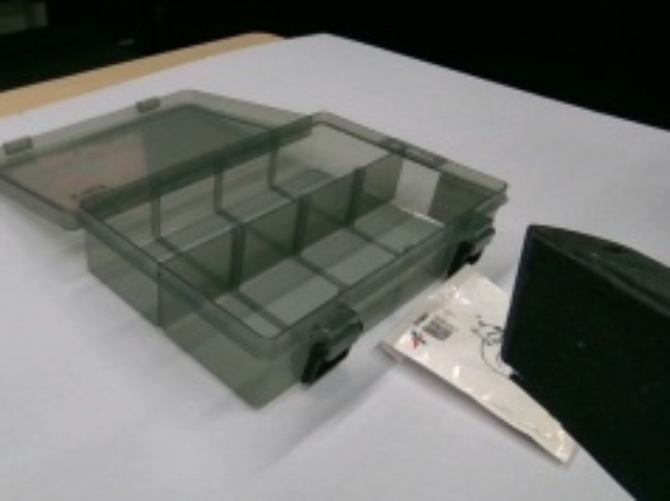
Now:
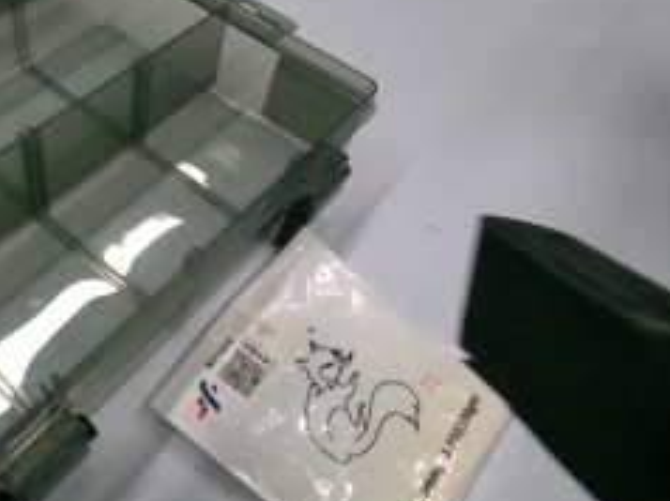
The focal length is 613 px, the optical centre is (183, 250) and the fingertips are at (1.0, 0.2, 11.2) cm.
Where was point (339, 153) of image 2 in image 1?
[485, 217]
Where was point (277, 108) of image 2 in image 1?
[437, 208]
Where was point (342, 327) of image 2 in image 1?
[498, 316]
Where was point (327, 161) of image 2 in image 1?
[478, 221]
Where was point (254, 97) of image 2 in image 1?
[422, 204]
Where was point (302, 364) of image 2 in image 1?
[475, 331]
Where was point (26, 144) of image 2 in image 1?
[301, 202]
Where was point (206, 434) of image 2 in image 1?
[421, 355]
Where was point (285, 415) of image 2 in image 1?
[469, 352]
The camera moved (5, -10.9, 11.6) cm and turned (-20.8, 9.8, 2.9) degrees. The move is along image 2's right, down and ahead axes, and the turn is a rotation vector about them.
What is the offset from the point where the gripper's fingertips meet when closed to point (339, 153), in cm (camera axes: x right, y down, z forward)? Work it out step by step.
Match in image 1: (485, 217)
Lens distortion: small
Without the rotation = (485, 217) rotated by (20.8, -9.8, -2.9) degrees = (376, -25)
Shift in y = -25 - 153 = -178 px
Pixels from centre = -25 - 250 = -275 px
Depth = (focal length * move down - pixels from centre * move ahead) / shift = (613 * (-10.9) - (-275) * 11.6) / (-178) = (-6681.7 - (-3190)) / (-178) = -3491.7 / (-178) = 19.6 cm
Right of the camera = (x - centre x) * depth / focal length = (339 - 183) * 19.6 / 613 = 5.0 cm
Down from the camera = (y - centre y) * depth / focal length = (153 - 250) * 19.6 / 613 = -3.1 cm
From the fingertips = (right, down, depth) - fingertips = (5.0, -3.1, 19.6) - (1.0, 0.2, 11.2) = (4.0, -3.3, 8.4) cm
Between the fingers? no
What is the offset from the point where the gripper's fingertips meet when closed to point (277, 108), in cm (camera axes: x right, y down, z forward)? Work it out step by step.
Match in image 1: (437, 208)
Lens distortion: small
Without the rotation = (437, 208) rotated by (20.8, -9.8, -2.9) degrees = (330, -34)
Shift in y = -34 - 108 = -142 px
Pixels from centre = -34 - 250 = -284 px
Depth = (focal length * move down - pixels from centre * move ahead) / shift = (613 * (-10.9) - (-284) * 11.6) / (-142) = (-6681.7 - (-3294.4)) / (-142) = -3387.3 / (-142) = 23.9 cm
Right of the camera = (x - centre x) * depth / focal length = (277 - 183) * 23.9 / 613 = 3.7 cm
Down from the camera = (y - centre y) * depth / focal length = (108 - 250) * 23.9 / 613 = -5.5 cm
From the fingertips = (right, down, depth) - fingertips = (3.7, -5.5, 23.9) - (1.0, 0.2, 11.2) = (2.7, -5.7, 12.7) cm
Between the fingers? no
